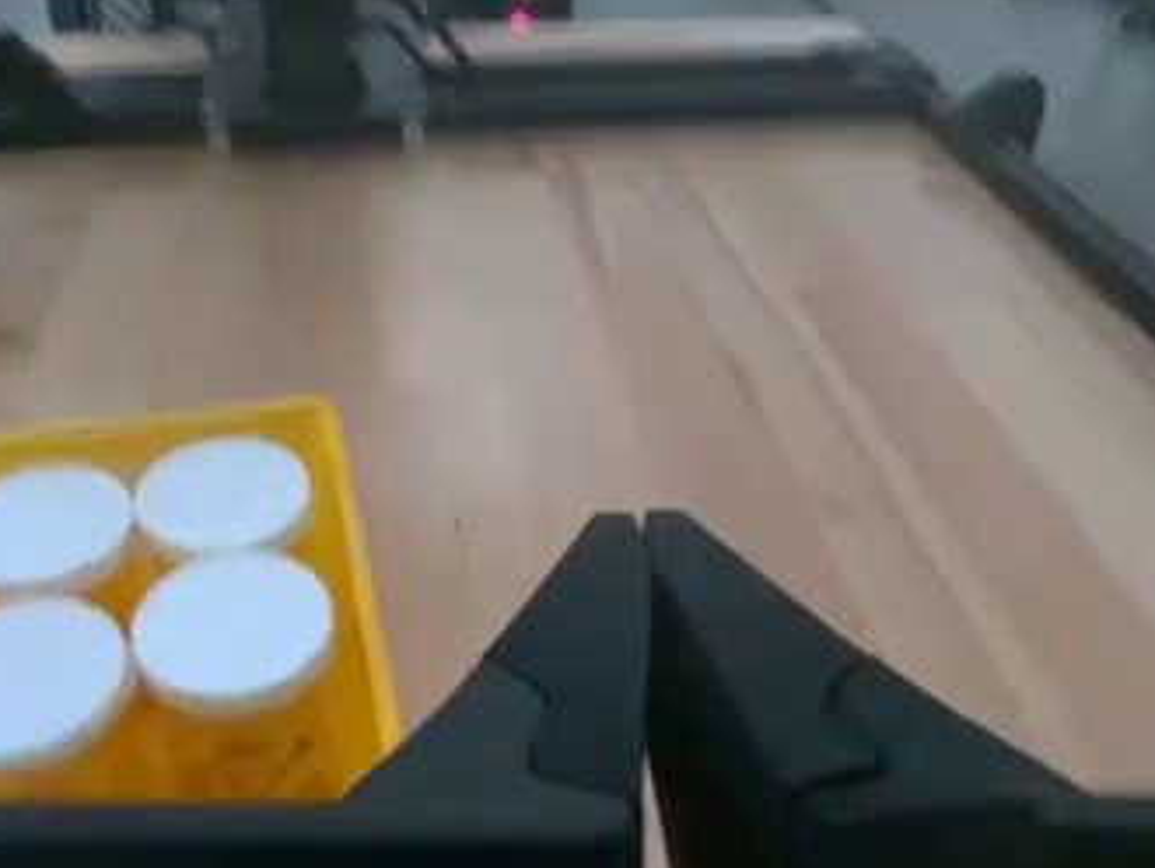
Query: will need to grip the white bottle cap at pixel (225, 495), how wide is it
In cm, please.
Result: 4.4 cm or so.
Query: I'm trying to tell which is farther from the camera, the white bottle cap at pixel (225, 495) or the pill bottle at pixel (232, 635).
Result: Looks like the white bottle cap.
